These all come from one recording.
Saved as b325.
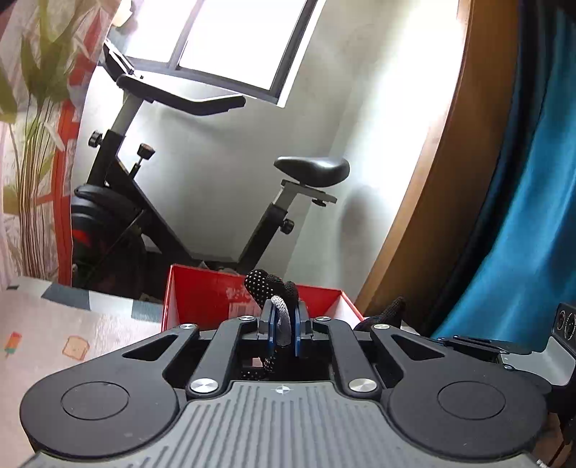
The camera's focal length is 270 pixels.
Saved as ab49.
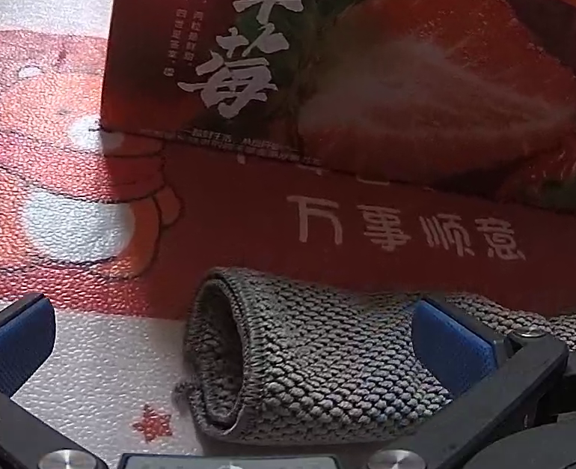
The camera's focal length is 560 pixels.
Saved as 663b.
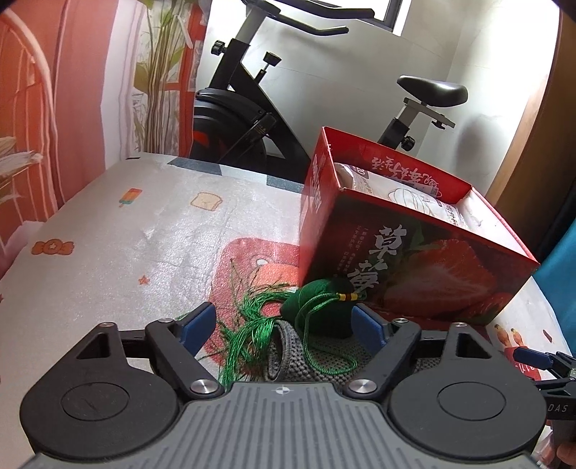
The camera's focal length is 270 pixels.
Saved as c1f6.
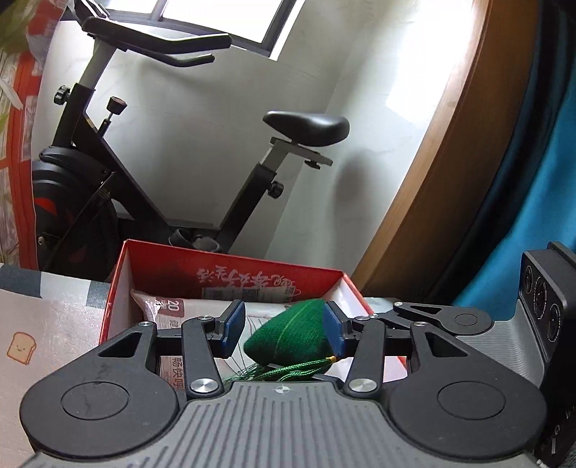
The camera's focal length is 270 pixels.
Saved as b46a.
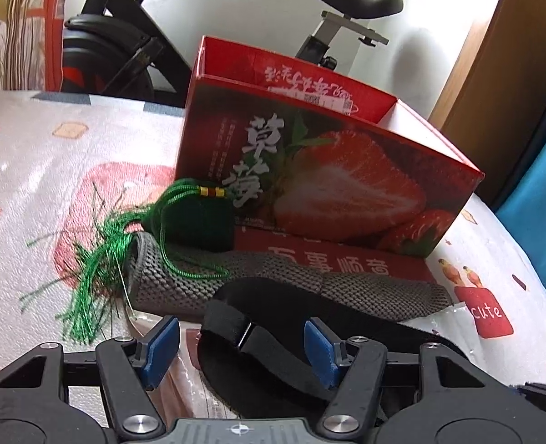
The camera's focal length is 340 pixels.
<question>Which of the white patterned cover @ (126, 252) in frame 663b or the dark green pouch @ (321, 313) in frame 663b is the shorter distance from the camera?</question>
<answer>dark green pouch</answer>
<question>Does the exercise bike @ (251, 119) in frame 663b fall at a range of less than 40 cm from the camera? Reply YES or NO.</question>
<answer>NO</answer>
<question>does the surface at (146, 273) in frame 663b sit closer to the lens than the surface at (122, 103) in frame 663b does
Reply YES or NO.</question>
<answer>YES</answer>
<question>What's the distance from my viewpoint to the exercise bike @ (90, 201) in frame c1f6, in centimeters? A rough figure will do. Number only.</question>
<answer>59</answer>
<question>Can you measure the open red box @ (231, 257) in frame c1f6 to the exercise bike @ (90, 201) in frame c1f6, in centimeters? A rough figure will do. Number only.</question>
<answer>55</answer>
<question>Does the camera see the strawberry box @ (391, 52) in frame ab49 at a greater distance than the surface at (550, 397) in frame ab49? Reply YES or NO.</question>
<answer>YES</answer>
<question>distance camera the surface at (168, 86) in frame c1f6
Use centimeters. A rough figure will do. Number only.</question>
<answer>77</answer>
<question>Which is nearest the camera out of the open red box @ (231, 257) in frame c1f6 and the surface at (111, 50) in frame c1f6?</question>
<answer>open red box @ (231, 257) in frame c1f6</answer>
